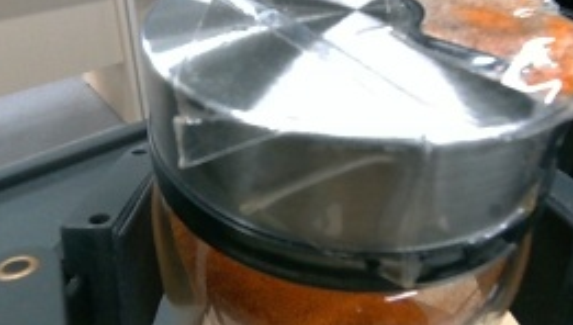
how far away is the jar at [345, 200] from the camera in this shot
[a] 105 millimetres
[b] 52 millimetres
b
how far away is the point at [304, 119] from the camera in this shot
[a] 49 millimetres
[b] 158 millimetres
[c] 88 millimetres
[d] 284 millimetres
a
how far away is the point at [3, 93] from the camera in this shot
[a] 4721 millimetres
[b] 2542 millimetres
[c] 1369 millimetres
c
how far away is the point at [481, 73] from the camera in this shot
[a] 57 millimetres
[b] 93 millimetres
a
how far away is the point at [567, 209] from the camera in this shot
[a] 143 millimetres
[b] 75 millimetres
b
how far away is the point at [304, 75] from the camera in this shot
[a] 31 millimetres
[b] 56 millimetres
b
